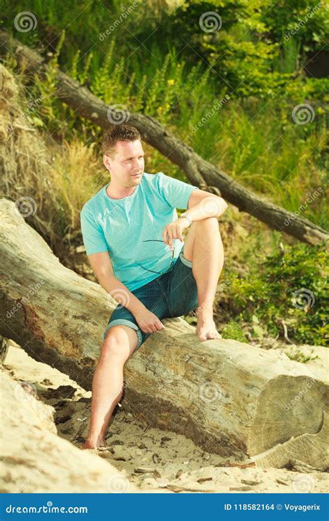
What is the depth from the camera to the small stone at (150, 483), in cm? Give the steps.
Edges: (140, 484), (158, 484)
Actual size across the view ≈ 9.2 cm
Size in pixels = 158 - 140 = 18 px
Focal length ≈ 700 px
Distance = focal length · actual size / size in pixels = 700 · 9.2 / 18 = 357.8 cm
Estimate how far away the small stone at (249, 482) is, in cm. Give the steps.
Edges: (240, 481), (259, 483)
Actual size across the view ≈ 9.4 cm
Size in pixels = √((259 - 240)² + (483 - 481)²) = 19 px
Distance = focal length · actual size / size in pixels = 700 · 9.4 / 19 = 346.3 cm
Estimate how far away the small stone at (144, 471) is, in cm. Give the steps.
Edges: (134, 470), (155, 470)
Actual size across the view ≈ 11.1 cm
Size in pixels = 155 - 134 = 21 px
Distance = focal length · actual size / size in pixels = 700 · 11.1 / 21 = 370.0 cm
